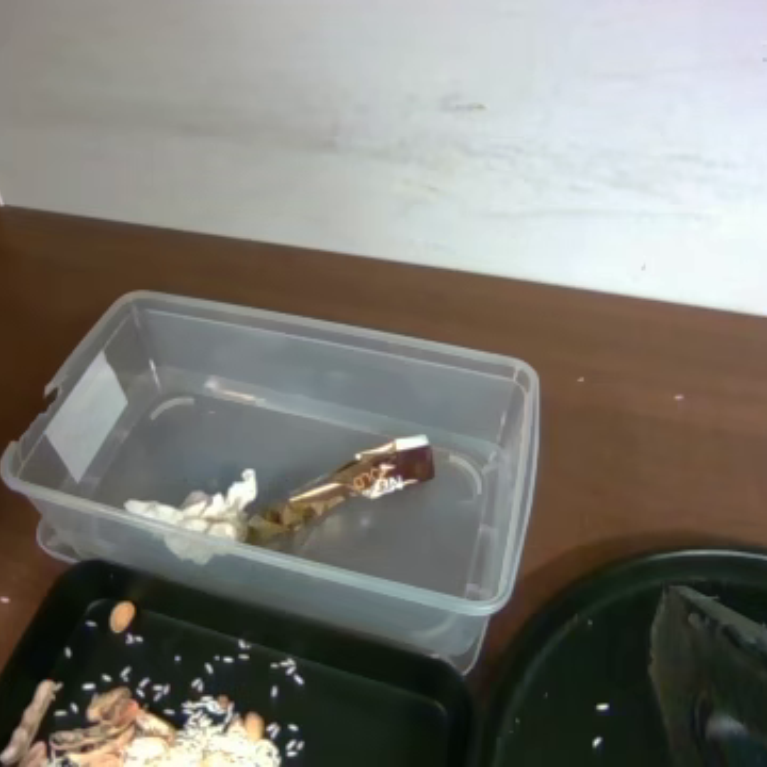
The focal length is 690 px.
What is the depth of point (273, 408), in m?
0.574
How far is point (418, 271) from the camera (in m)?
0.695
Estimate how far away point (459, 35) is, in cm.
53.4
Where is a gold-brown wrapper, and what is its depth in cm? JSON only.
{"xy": [388, 467], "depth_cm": 50.0}
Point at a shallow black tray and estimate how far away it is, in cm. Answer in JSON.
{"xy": [378, 710], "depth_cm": 41.7}
